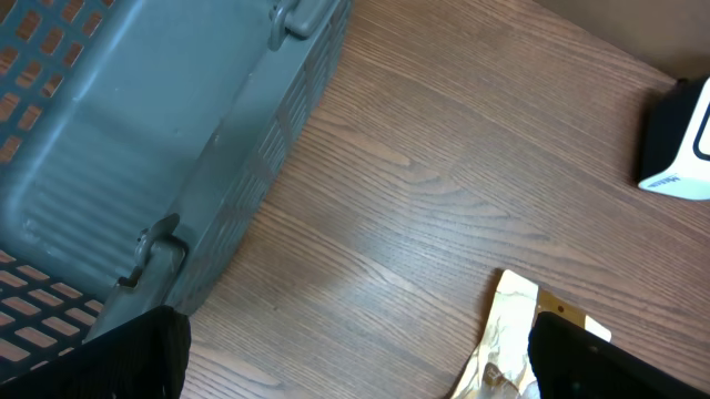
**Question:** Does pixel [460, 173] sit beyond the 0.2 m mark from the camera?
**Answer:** Yes

